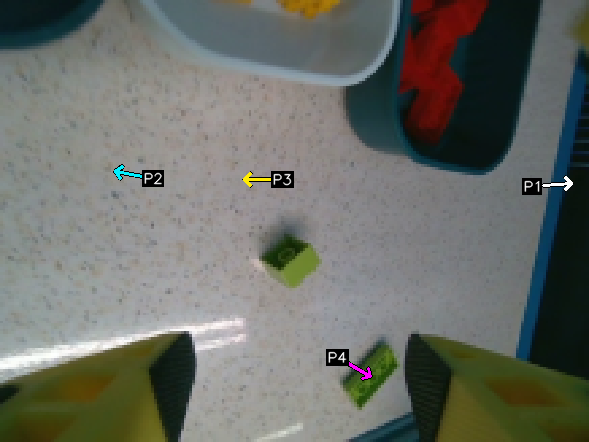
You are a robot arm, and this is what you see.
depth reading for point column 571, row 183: 56 centimeters.
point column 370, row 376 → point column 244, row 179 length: 24 centimeters.
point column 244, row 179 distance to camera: 26 centimeters.
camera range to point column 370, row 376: 36 centimeters.
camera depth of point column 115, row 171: 22 centimeters.
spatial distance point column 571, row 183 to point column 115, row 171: 65 centimeters.
